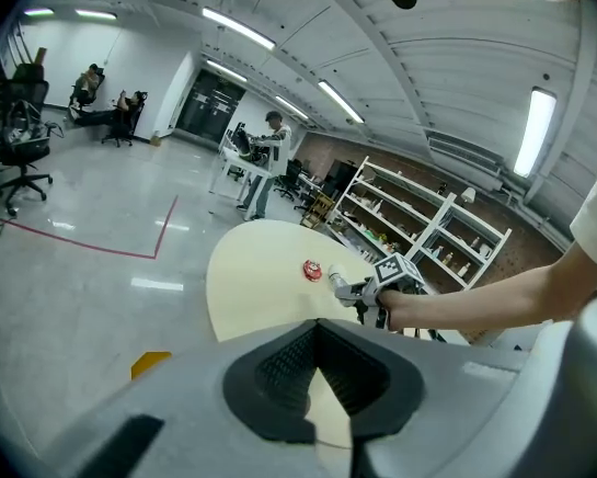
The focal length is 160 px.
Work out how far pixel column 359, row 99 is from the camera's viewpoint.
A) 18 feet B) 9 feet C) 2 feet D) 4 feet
B
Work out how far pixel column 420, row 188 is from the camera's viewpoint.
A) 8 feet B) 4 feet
A
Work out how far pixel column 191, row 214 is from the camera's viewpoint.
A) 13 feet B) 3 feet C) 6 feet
C
